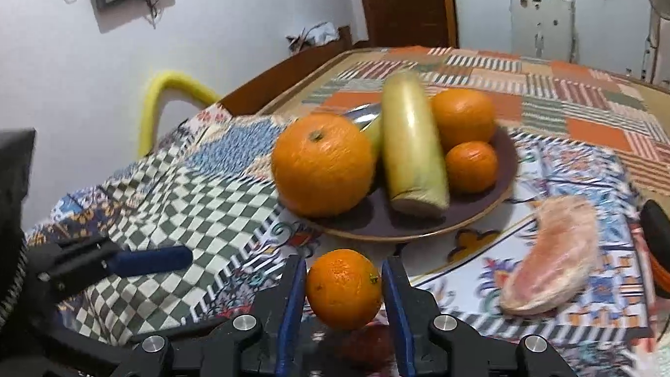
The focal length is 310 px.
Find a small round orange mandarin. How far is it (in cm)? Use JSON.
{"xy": [344, 289], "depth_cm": 10.8}
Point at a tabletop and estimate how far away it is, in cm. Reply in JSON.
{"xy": [212, 181], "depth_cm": 30.8}
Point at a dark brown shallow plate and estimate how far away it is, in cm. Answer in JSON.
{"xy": [478, 210], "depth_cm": 16.7}
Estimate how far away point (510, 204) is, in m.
0.20
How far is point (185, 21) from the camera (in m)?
1.18
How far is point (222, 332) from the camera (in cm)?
7.2
